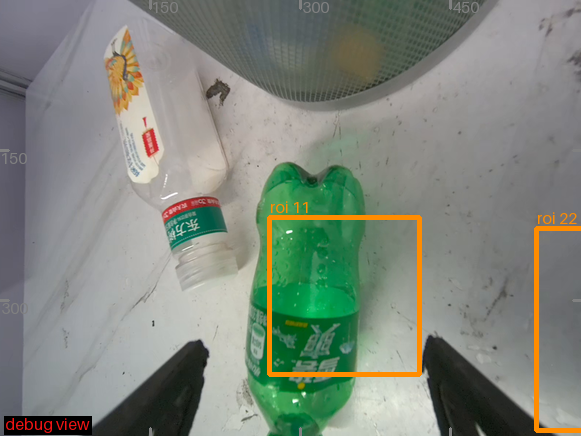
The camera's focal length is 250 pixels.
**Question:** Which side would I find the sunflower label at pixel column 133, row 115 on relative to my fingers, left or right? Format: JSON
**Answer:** {"answer": "left"}

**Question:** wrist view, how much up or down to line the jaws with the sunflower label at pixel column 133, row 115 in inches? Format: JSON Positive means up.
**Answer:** {"up_in": 2.7}

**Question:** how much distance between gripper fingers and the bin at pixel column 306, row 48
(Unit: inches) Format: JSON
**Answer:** {"answer_in": 4.8}

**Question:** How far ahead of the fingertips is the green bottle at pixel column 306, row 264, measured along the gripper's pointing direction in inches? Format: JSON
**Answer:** {"answer_in": 1.2}

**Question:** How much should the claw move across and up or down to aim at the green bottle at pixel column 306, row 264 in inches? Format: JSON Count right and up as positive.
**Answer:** {"right_in": -0.1, "up_in": 0.6}

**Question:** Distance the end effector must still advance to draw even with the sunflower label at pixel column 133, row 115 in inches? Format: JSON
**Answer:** {"answer_in": 4.9}

